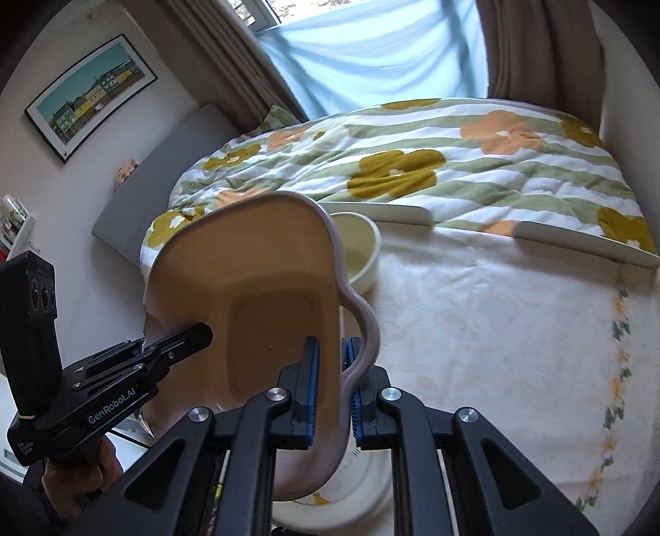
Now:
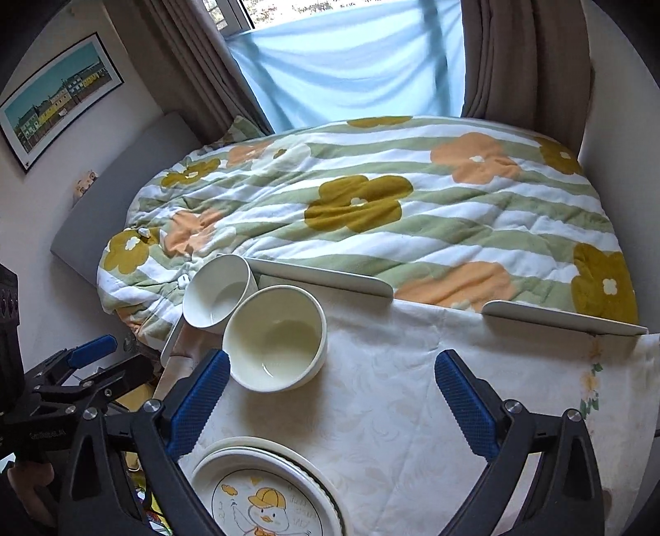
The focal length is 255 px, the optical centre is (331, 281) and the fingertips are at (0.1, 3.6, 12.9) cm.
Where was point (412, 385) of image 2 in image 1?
[457, 296]
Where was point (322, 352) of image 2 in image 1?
[372, 267]
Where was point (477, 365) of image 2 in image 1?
[513, 280]
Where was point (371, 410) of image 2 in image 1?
[420, 319]
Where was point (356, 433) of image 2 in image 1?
[407, 342]
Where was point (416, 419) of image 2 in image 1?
[462, 326]
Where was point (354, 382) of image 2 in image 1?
[403, 296]
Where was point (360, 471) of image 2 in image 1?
[412, 380]
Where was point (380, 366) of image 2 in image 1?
[426, 281]
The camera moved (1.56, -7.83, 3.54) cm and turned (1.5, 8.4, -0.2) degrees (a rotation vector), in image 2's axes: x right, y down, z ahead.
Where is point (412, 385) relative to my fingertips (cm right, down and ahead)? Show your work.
In image 1: (457, 296)
Lens distortion: too large to triangulate
Depth by eye ≈ 22.4 cm
Right of the camera ≈ 7.9 cm
Down from the camera ≈ 10.1 cm
Offset = (right, down, depth) - fingertips = (7.9, 10.1, 22.4) - (0.1, 3.6, 12.9) = (7.8, 6.5, 9.5) cm
Between the fingers? no
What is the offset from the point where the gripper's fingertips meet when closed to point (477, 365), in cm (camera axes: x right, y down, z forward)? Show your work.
In image 1: (513, 280)
Lens distortion: too large to triangulate
Depth by eye ≈ 21.2 cm
Right of the camera ≈ 14.5 cm
Down from the camera ≈ 8.4 cm
Offset = (right, down, depth) - fingertips = (14.5, 8.4, 21.2) - (0.1, 3.6, 12.9) = (14.4, 4.8, 8.3) cm
Between the fingers? no
